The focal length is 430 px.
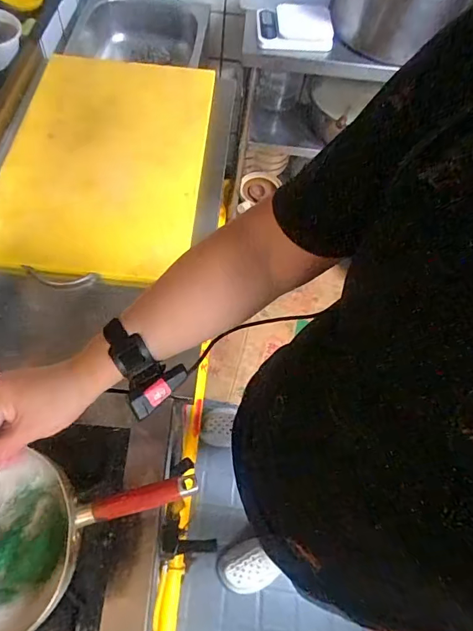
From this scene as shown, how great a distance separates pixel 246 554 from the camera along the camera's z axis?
1223 millimetres

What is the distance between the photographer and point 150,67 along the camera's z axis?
981 millimetres

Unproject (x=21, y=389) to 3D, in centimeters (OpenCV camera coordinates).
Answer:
(-20.9, 7.1, 40.4)

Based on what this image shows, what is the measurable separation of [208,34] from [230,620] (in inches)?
67.02

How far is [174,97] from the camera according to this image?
0.95 metres

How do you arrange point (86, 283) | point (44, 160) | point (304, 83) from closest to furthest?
point (86, 283) < point (44, 160) < point (304, 83)

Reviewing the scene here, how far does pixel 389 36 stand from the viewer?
1.02 meters

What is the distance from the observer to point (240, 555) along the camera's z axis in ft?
4.02

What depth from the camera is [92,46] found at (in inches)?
48.57

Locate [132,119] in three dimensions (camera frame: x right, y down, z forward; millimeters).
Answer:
(-234, -435, 923)

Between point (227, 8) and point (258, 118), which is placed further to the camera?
point (258, 118)

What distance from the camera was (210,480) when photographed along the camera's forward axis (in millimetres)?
1302

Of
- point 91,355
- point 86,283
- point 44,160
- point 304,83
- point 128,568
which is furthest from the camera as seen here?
point 304,83

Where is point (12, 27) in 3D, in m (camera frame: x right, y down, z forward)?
(-0.426, -0.545, 0.767)

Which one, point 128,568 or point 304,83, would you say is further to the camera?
point 304,83

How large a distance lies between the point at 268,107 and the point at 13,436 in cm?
133.2

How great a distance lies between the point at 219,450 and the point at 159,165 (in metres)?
0.86

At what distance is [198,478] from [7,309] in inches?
31.86

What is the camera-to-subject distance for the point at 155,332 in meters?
0.44

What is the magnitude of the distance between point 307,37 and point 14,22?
68.8 centimetres

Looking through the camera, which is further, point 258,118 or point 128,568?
point 258,118

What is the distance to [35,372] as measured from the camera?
1.371 ft

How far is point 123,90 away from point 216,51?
649mm
